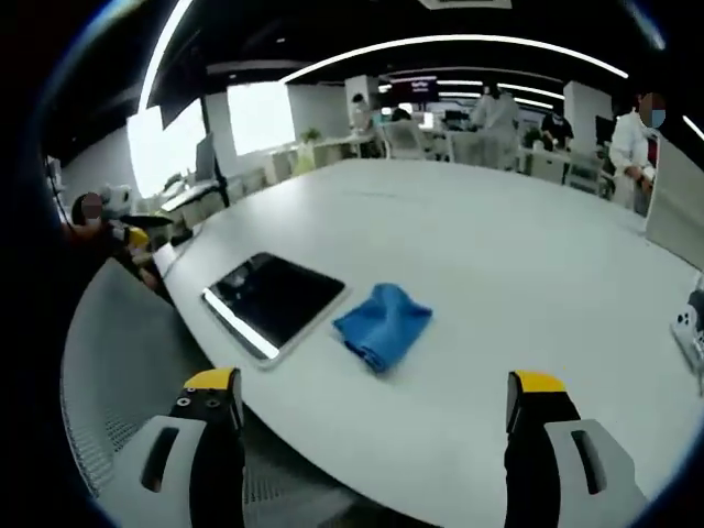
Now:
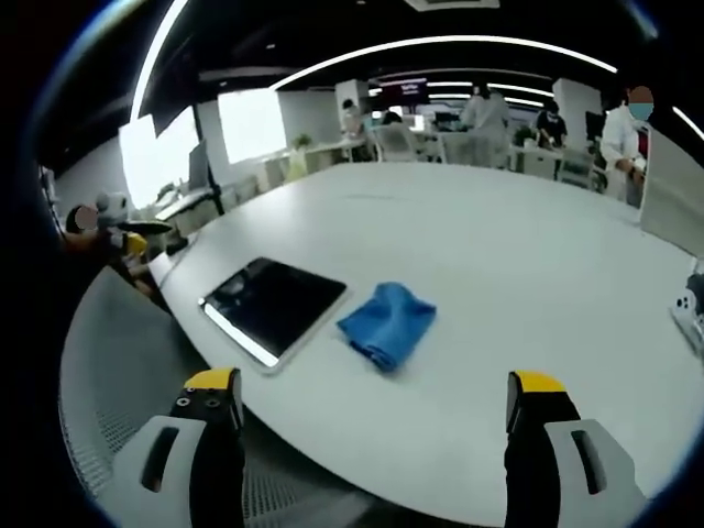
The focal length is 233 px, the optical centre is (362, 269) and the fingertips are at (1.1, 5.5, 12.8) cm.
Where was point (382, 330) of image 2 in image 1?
[376, 331]
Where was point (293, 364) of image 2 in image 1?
[290, 359]
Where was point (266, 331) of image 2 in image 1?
[266, 324]
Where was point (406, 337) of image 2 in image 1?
[400, 339]
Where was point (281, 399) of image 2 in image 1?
[278, 394]
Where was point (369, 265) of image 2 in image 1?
[370, 263]
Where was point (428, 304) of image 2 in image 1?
[424, 307]
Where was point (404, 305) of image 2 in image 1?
[399, 307]
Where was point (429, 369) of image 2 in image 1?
[423, 371]
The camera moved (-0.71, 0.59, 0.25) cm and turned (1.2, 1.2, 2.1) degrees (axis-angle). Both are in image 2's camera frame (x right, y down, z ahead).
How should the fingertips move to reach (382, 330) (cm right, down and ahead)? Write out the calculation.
In image 1: (376, 331)
Lens distortion: small
Without the rotation = (376, 331) rotated by (-1.2, -1.2, -2.1) degrees = (374, 336)
Shift in x = 374 − 382 = -8 px, too small to triangulate
Depth by eye ≈ 22.6 cm
Right of the camera ≈ 1.9 cm
Down from the camera ≈ 6.1 cm
From the fingertips = (right, down, depth) − fingertips = (1.9, 6.1, 22.6) − (1.1, 5.5, 12.8) = (0.8, 0.6, 9.8) cm
Between the fingers? no
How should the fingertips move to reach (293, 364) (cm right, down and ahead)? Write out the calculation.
In image 1: (290, 359)
Lens distortion: small
Without the rotation = (290, 359) rotated by (-1.2, -1.2, -2.1) degrees = (287, 368)
Shift in x = 287 − 293 = -6 px, too small to triangulate
Depth by eye ≈ 22.4 cm
Right of the camera ≈ -7.4 cm
Down from the camera ≈ 10.1 cm
From the fingertips = (right, down, depth) − fingertips = (-7.4, 10.1, 22.4) − (1.1, 5.5, 12.8) = (-8.5, 4.6, 9.6) cm
Between the fingers? no
